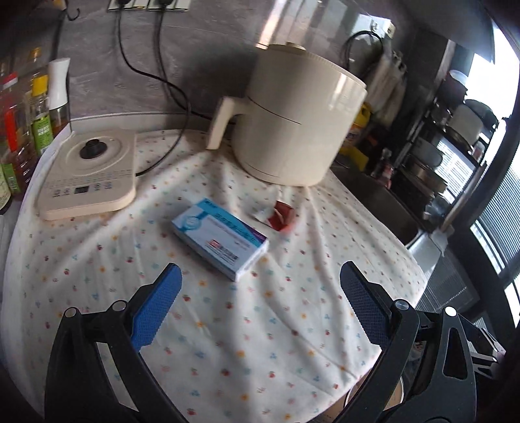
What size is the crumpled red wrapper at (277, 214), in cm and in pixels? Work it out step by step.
Actual size ≈ 4.6 cm
Endpoints: (266, 208), (292, 223)
Size in the image = √((292 − 266)² + (223 − 208)²) = 30 px
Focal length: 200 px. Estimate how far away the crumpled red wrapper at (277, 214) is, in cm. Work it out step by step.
Depth = focal length × actual size ÷ size in the image = 200 × 4.6 ÷ 30 = 30.7 cm
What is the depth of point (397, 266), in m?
0.319
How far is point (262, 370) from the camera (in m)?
0.148
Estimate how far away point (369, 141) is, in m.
0.723
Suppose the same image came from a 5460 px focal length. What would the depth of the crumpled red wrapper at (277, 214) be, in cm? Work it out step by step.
Depth = focal length × actual size ÷ size in the image = 5460 × 4.6 ÷ 30 = 837.2 cm
